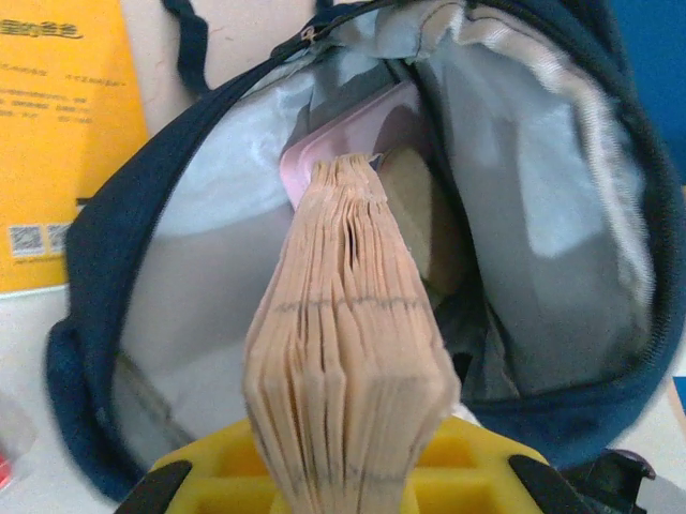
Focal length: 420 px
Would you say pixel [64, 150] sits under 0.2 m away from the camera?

No

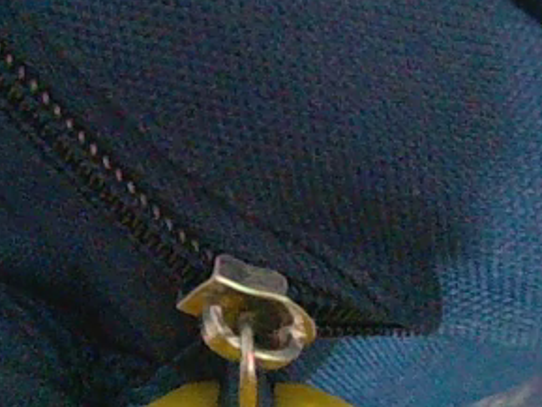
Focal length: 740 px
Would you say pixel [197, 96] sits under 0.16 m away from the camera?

Yes

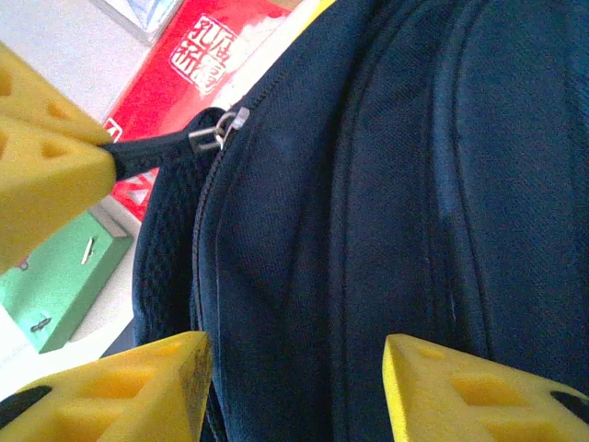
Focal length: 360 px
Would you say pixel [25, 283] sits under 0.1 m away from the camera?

No

